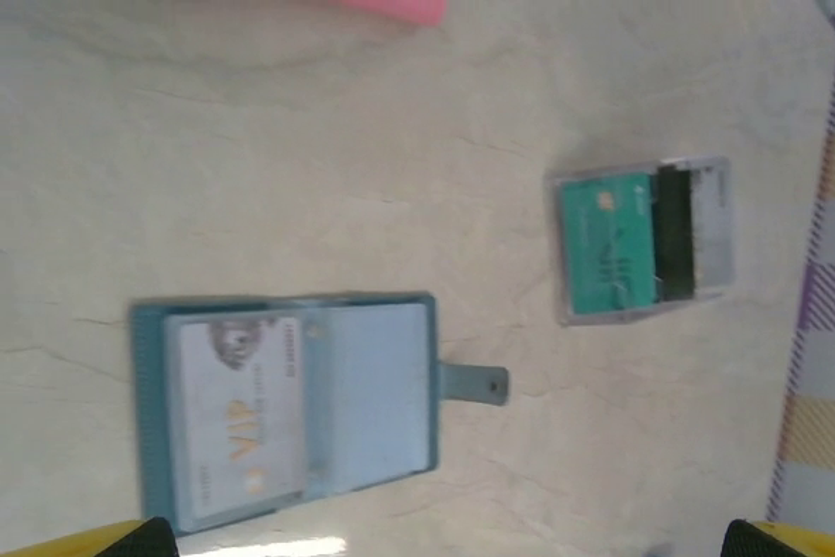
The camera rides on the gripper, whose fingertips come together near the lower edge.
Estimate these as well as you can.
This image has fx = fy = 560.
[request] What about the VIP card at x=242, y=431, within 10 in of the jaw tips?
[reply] yes
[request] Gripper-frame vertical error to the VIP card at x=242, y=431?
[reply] 3.0 in down
